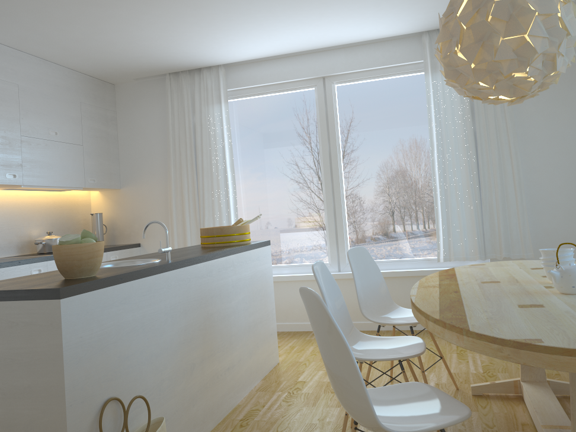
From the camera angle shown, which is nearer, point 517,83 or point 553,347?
point 553,347

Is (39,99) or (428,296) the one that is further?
(39,99)

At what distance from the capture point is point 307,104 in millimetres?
5189

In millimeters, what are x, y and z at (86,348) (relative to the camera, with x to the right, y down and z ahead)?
(-746, 491, 1973)

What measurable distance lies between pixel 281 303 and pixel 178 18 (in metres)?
2.80

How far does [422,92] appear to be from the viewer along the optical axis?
16.0 feet

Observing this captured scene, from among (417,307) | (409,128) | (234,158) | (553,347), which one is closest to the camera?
(553,347)

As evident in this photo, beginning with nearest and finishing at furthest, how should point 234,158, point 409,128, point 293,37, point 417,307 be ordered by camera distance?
1. point 417,307
2. point 293,37
3. point 409,128
4. point 234,158

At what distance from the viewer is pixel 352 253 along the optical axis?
3350mm

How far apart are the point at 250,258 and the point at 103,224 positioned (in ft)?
8.53

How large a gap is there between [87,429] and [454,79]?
215 cm

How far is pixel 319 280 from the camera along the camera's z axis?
260cm

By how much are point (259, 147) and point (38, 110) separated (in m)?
2.07

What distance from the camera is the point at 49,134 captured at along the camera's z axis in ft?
15.3

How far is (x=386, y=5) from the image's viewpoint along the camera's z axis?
13.1ft

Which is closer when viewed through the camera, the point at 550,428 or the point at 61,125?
the point at 550,428

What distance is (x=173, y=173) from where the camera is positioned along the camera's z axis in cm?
545

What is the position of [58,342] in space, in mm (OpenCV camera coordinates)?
(-800, 441, 1855)

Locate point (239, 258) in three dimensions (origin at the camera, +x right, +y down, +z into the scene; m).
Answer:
(-0.32, 0.28, 3.51)

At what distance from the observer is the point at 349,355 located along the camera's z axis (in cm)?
159

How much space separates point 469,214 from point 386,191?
2.58ft

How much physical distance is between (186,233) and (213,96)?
1.42m

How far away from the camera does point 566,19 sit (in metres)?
2.28
